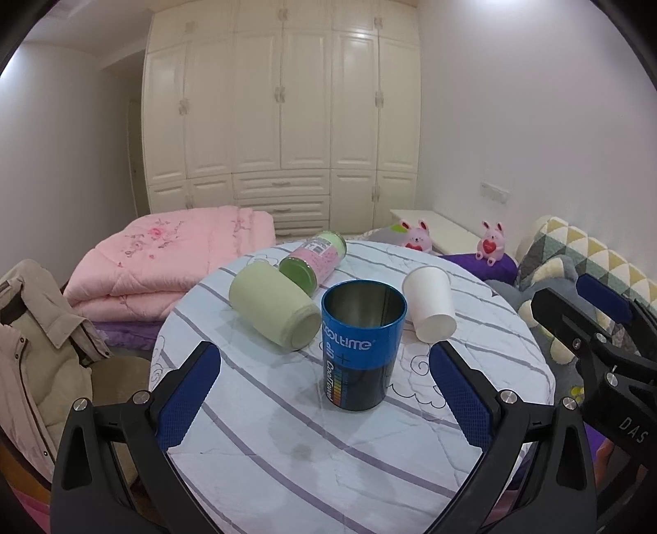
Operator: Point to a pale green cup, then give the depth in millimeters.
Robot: (273, 310), 266 millimetres
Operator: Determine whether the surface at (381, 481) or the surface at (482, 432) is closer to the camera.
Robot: the surface at (482, 432)
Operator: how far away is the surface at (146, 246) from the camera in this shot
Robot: 894 millimetres
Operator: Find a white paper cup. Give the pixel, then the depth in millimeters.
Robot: (431, 308), 272 millimetres
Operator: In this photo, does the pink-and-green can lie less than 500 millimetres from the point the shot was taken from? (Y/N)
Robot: Y
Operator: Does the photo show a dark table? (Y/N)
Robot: N
